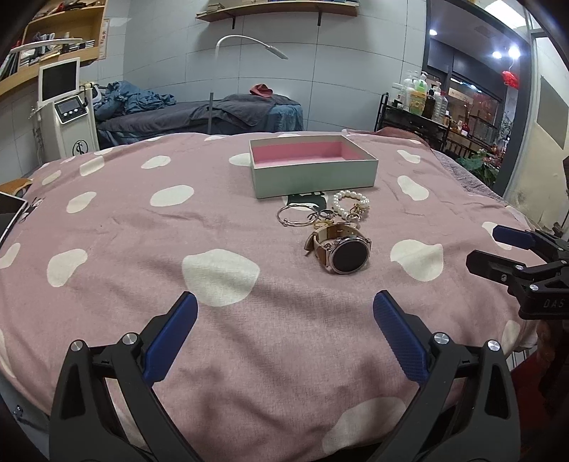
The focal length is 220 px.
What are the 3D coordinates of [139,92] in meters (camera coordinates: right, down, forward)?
(-1.234, -1.176, 1.288)

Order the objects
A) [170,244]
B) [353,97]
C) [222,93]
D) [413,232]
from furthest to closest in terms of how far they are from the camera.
[222,93] > [353,97] > [413,232] > [170,244]

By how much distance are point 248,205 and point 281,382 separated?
22.6 cm

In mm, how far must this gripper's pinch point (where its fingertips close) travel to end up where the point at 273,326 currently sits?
41

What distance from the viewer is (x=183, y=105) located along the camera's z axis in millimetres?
1289

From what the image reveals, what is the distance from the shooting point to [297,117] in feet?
3.799

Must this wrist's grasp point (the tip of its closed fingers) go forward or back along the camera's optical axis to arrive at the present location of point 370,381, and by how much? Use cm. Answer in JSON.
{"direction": "back", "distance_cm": 1.8}

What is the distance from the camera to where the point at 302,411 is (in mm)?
102

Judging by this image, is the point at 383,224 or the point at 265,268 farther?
the point at 383,224

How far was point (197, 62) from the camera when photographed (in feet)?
4.565

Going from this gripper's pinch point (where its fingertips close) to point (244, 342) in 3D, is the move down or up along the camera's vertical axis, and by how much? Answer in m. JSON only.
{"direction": "down", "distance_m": 0.045}

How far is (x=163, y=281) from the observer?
0.170m

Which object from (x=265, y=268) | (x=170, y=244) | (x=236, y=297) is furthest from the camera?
(x=170, y=244)

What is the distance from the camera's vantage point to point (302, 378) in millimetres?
118

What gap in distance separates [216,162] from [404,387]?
1.477 feet

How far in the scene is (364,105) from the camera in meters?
1.252

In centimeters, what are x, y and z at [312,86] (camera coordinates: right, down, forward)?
(20.2, -100.8, 129.1)

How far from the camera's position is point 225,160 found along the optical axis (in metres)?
0.420

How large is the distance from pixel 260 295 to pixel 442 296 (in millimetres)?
170

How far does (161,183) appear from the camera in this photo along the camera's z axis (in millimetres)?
328

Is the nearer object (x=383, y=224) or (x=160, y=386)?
(x=160, y=386)

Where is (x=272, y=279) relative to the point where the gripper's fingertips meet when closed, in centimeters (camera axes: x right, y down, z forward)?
(-0.9, 0.4, 3.8)

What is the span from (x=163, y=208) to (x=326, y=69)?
148.3 cm

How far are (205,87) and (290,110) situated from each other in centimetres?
103.8

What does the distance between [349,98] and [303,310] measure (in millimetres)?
1526

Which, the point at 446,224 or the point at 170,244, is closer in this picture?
the point at 170,244

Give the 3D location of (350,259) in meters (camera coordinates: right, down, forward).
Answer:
(0.062, 0.028, 0.195)
